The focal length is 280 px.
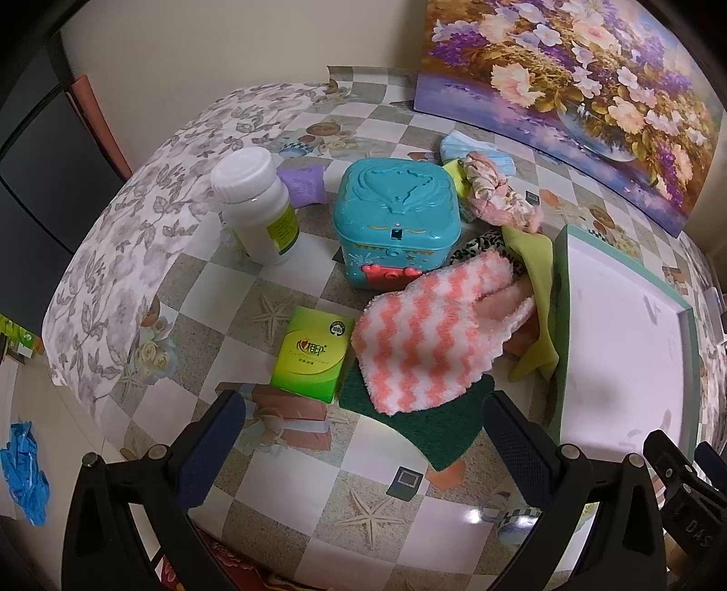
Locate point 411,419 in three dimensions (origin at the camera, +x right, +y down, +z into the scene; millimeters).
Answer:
(32, 68, 166)

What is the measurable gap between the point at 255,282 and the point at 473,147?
11.87 inches

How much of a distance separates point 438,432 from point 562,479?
0.115m

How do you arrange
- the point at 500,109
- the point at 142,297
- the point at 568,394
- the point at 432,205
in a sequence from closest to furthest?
the point at 432,205, the point at 568,394, the point at 142,297, the point at 500,109

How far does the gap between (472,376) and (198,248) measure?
0.294 metres

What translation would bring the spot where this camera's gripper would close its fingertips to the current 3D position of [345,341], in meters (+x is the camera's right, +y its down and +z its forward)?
(-0.012, -0.014, 0.067)

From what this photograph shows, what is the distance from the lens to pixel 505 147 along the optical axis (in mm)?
328

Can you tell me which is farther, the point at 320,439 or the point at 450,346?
the point at 320,439

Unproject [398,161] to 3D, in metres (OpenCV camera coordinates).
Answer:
(0.026, -0.111, 0.183)

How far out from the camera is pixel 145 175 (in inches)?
13.95

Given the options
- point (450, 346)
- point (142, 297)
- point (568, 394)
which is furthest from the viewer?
point (142, 297)

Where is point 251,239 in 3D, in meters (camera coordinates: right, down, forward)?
(-0.090, -0.060, 0.211)

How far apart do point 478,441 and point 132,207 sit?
0.557 metres

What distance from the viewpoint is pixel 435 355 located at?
0.482ft

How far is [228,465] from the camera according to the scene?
7.18 inches

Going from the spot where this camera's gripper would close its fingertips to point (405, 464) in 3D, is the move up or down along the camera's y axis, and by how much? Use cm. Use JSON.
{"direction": "down", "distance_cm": 7.7}

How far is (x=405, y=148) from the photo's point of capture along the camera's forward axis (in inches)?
12.69

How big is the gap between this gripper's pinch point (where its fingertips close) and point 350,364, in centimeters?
6.8

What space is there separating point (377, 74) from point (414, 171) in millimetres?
383

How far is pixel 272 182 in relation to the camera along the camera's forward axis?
18.2 cm

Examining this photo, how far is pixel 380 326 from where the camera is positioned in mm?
162

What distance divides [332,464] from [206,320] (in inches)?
6.68

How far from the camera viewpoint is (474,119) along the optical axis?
341 mm

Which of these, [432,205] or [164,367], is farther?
[164,367]

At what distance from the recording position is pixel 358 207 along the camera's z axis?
0.166 meters

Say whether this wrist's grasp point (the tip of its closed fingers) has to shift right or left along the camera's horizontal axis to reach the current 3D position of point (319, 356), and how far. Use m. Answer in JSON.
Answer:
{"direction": "left", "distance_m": 0.030}
